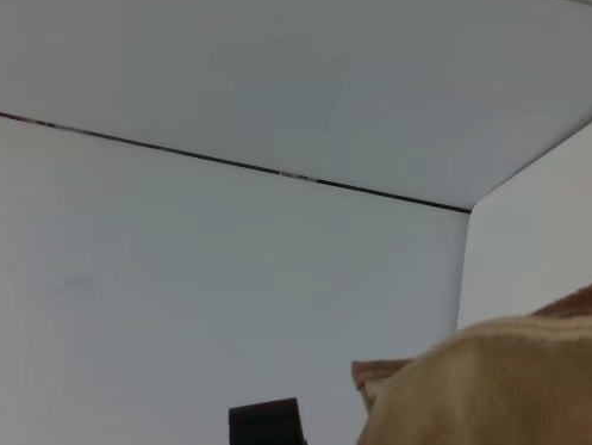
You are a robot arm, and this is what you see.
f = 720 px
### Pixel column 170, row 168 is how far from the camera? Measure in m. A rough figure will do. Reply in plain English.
From where the picture was taken, pixel column 170, row 168 is about 0.80 m away.

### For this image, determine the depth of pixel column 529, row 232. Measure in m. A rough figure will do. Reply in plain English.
The distance between the lens and pixel column 529, row 232 is 0.66 m.

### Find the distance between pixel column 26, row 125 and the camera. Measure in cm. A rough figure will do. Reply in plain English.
Pixel column 26, row 125 sits 79 cm from the camera.

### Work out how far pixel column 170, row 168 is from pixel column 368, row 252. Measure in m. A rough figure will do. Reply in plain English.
The vector from pixel column 170, row 168 to pixel column 368, row 252 has a length of 0.24 m.

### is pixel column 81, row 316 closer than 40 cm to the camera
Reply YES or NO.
NO

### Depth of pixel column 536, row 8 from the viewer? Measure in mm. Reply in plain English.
The camera is separated from pixel column 536, row 8 by 479 mm.

